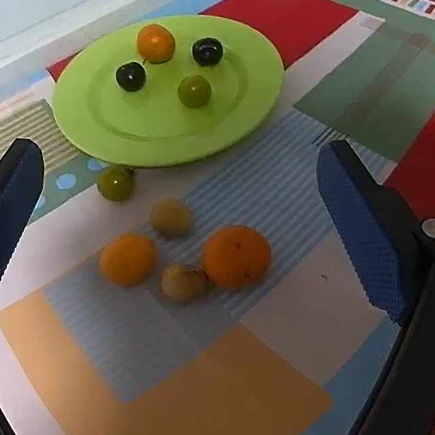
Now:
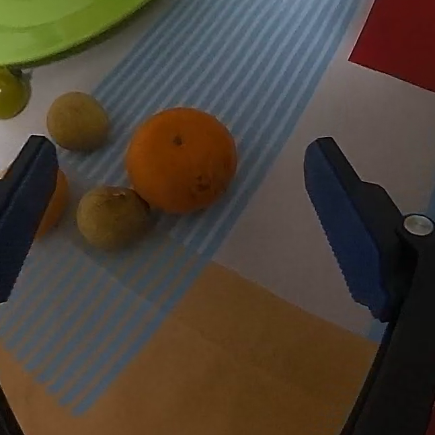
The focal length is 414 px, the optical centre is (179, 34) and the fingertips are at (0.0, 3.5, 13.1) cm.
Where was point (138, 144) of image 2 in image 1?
[212, 242]
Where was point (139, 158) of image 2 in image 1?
[214, 251]
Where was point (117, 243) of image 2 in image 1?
[183, 299]
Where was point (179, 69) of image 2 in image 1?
[250, 198]
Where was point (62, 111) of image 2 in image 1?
[162, 209]
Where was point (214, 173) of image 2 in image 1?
[256, 269]
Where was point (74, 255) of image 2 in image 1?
[150, 301]
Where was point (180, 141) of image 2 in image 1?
[240, 246]
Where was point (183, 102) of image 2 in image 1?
[245, 219]
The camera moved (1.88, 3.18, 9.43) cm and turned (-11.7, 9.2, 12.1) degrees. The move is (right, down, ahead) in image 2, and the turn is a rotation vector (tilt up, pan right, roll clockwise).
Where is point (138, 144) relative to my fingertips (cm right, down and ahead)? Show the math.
Match in image 1: (212, 242)
Lens distortion: too large to triangulate
Estimated depth ≈ 14.6 cm
Right of the camera = (x − centre x) × depth / focal length = (138 − 179) × 14.6 / 414 = -1.4 cm
Down from the camera = (y − centre y) × depth / focal length = (144 − 34) × 14.6 / 414 = 3.9 cm
Offset = (right, down, depth) − fingertips = (-1.4, 3.9, 14.6) − (0.0, 3.5, 13.1) = (-1.4, 0.4, 1.5) cm
Between the fingers? maybe
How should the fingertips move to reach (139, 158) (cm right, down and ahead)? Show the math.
Match in image 1: (214, 251)
Lens distortion: too large to triangulate
Estimated depth ≈ 14.3 cm
Right of the camera = (x − centre x) × depth / focal length = (139 − 179) × 14.3 / 414 = -1.4 cm
Down from the camera = (y − centre y) × depth / focal length = (158 − 34) × 14.3 / 414 = 4.3 cm
Offset = (right, down, depth) − fingertips = (-1.4, 4.3, 14.3) − (0.0, 3.5, 13.1) = (-1.4, 0.8, 1.2) cm
Between the fingers? maybe
